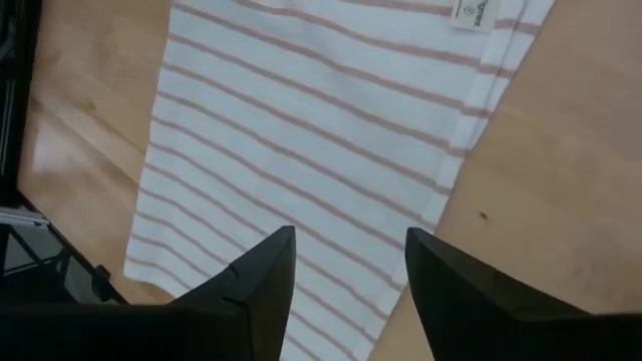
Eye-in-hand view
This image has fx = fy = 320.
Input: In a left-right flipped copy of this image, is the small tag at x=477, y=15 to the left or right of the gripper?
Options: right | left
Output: left
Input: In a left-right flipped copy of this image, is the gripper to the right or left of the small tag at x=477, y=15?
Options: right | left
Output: right
